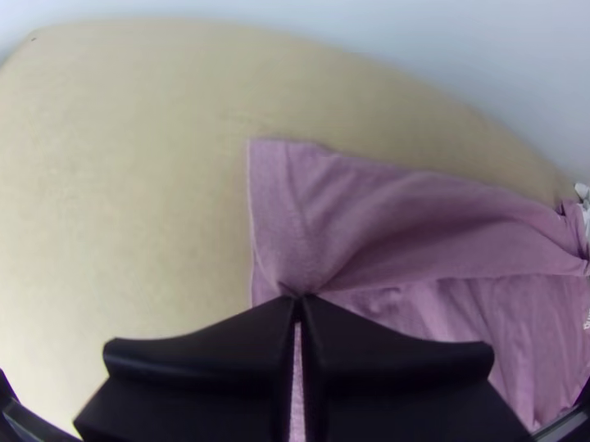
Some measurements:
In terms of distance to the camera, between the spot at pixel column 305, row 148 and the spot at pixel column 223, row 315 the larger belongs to the spot at pixel column 305, row 148.
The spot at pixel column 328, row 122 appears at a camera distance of 0.208 metres.
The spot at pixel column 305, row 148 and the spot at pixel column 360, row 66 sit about 0.148 metres from each other.
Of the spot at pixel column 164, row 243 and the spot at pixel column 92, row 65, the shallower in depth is the spot at pixel column 164, row 243.
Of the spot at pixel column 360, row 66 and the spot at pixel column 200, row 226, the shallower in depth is the spot at pixel column 200, row 226.
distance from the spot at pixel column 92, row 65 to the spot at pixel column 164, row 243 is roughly 0.181 metres
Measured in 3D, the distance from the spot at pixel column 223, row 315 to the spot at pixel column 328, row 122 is 0.157 metres.
